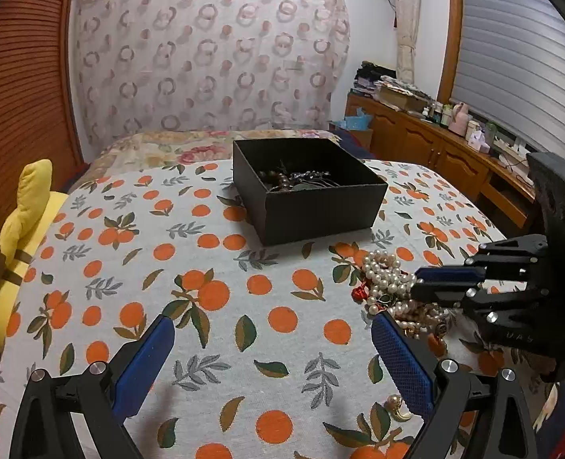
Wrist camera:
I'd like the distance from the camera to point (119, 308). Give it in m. 0.150 m or so.
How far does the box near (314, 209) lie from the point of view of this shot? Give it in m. Its depth is about 0.210 m.
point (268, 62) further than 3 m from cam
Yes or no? no
